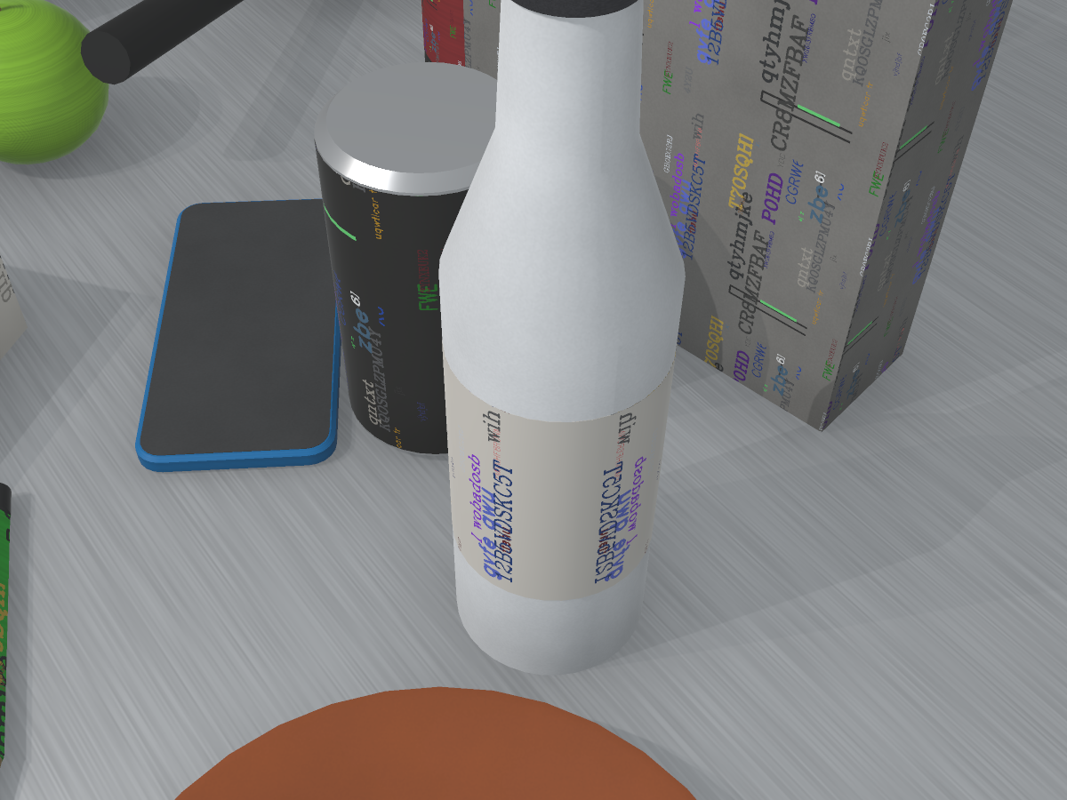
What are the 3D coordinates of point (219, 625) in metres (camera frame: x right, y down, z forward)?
(-0.099, 0.071, 0.402)

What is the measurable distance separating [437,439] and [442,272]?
0.141 m

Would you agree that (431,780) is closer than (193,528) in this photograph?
Yes

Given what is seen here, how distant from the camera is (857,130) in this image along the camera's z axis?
1.235 feet

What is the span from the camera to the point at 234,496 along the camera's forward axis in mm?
438

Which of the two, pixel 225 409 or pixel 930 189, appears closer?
pixel 930 189

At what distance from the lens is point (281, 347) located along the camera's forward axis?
476 mm

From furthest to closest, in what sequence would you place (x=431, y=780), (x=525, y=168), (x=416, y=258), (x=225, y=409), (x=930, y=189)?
1. (x=225, y=409)
2. (x=930, y=189)
3. (x=416, y=258)
4. (x=431, y=780)
5. (x=525, y=168)

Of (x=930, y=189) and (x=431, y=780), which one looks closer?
(x=431, y=780)

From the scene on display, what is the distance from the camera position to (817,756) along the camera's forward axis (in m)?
0.374

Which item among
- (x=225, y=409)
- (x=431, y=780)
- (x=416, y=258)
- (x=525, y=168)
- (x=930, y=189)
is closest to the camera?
(x=525, y=168)

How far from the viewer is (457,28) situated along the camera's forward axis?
0.526m

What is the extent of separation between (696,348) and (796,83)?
12.7cm

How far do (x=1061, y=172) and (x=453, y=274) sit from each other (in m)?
0.378

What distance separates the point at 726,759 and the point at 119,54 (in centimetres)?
35.1

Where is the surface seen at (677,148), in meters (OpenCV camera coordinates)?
(0.049, -0.085, 0.432)

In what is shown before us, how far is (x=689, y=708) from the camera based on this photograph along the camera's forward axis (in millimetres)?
384

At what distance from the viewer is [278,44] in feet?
2.083

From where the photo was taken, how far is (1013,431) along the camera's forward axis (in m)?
0.463

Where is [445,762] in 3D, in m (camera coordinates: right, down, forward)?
(-0.024, 0.101, 0.356)

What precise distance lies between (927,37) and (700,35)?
7.8 centimetres

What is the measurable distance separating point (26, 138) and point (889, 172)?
354 mm

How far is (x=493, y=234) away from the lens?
0.285 metres
